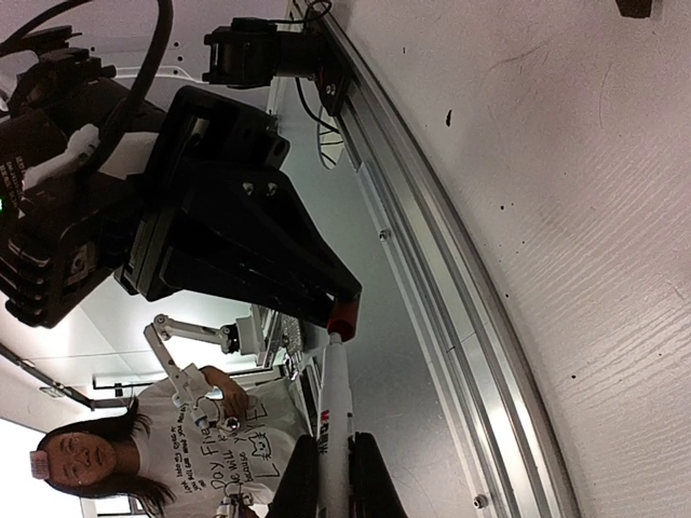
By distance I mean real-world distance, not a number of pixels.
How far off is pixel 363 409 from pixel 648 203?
1.284ft

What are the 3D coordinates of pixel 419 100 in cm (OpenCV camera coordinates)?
(6.9, -13.5, 29.2)

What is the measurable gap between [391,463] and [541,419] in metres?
0.232

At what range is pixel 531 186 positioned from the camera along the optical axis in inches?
7.71

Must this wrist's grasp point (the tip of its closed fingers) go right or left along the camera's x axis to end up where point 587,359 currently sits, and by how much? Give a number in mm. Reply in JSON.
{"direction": "right", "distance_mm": 132}

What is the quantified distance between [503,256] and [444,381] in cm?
11.2

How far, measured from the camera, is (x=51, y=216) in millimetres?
70

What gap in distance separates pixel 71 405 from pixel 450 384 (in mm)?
4463

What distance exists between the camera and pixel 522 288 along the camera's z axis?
8.31 inches

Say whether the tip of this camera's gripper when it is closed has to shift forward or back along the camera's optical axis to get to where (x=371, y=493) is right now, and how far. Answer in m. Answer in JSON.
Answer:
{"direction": "back", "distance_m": 0.029}

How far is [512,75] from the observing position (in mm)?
194

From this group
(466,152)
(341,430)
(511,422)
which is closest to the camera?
(341,430)

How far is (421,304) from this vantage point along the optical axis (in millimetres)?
297

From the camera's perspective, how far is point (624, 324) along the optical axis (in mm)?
143

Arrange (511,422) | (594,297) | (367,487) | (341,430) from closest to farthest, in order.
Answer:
(367,487), (341,430), (594,297), (511,422)

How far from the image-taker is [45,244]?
0.069 metres

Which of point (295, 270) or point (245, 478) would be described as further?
point (245, 478)

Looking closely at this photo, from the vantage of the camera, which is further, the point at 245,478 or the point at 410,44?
the point at 245,478

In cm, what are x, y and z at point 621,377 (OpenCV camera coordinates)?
(14.3, 5.9, 14.4)

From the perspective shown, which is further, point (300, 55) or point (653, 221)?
point (300, 55)

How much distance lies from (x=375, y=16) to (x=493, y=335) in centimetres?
33.5

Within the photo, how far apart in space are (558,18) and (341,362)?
0.687 ft

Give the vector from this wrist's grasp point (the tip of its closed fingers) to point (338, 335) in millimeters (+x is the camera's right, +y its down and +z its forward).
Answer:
(-2, -23, 42)

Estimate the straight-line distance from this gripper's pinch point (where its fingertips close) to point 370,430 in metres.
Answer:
0.361

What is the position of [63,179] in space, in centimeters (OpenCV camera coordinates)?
(-7.9, -2.3, 8.5)

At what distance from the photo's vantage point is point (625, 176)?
137 millimetres

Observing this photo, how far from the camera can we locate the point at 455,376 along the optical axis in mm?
261
